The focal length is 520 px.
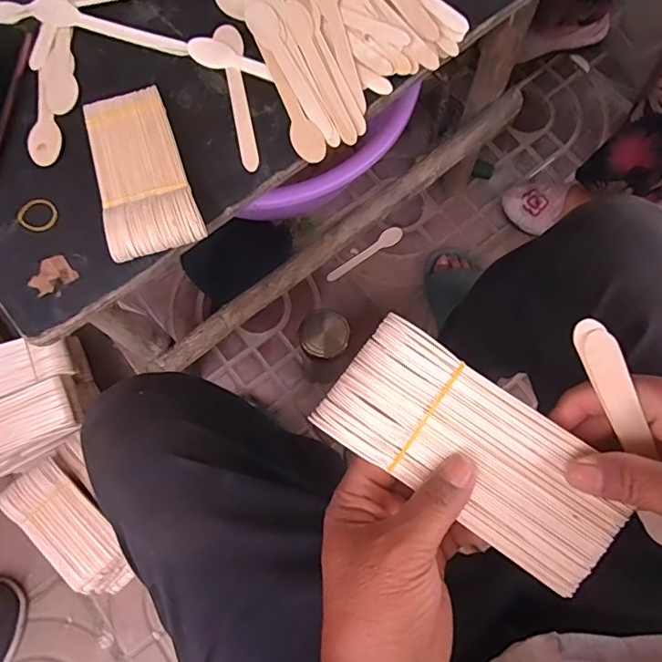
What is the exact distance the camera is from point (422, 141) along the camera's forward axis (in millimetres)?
960

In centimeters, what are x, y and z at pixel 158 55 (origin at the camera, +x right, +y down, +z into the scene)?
(-17.0, -27.1, 51.0)

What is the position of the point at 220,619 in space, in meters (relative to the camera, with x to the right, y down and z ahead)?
(-0.076, 0.198, 0.356)

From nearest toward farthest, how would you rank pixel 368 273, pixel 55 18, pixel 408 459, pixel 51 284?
1. pixel 408 459
2. pixel 51 284
3. pixel 55 18
4. pixel 368 273

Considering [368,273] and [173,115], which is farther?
[368,273]

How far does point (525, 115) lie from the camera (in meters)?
1.001

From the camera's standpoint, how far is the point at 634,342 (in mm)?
381

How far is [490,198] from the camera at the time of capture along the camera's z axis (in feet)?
3.159

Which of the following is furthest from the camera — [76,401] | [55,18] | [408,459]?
[76,401]

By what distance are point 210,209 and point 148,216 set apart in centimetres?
5.8

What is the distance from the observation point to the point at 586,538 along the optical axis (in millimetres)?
261

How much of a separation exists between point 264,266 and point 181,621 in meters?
0.663

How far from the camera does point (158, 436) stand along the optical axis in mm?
374

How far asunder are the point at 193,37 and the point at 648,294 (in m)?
0.473

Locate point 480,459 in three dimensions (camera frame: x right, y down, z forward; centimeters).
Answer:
(7.8, 6.7, 27.0)

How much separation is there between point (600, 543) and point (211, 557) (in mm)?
245

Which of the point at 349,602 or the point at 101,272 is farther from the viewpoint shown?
the point at 101,272

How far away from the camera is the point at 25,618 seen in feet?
2.522

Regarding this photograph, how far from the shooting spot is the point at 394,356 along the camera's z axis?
0.892 ft

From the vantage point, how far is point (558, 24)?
960 mm

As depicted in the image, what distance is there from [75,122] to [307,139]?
22.3cm

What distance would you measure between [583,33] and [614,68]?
0.312 ft

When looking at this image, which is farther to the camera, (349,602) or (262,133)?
(262,133)
